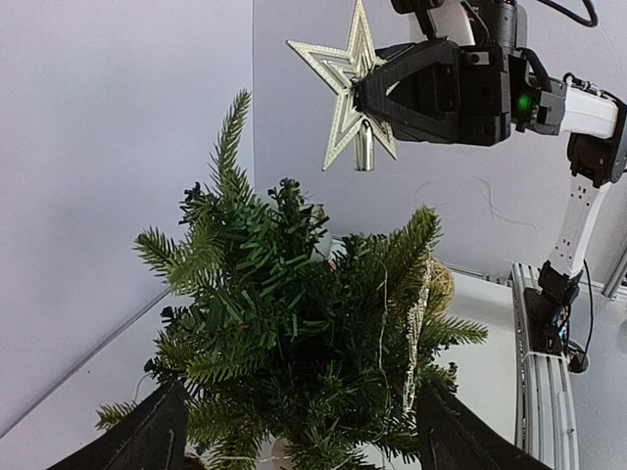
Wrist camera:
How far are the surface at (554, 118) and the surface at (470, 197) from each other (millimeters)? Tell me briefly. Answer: Straight-line distance, the surface at (554, 118) to the surface at (470, 197): 508 mm.
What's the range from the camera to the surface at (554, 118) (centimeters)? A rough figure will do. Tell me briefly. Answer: The surface at (554, 118) is at a depth of 24 cm.
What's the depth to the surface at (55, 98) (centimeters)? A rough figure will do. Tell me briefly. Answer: The range from the camera to the surface at (55, 98) is 36 cm.
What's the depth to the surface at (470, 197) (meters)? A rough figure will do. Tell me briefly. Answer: The range from the camera to the surface at (470, 197) is 0.73 m.
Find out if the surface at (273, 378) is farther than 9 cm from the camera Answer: Yep
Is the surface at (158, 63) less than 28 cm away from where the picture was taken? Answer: Nope
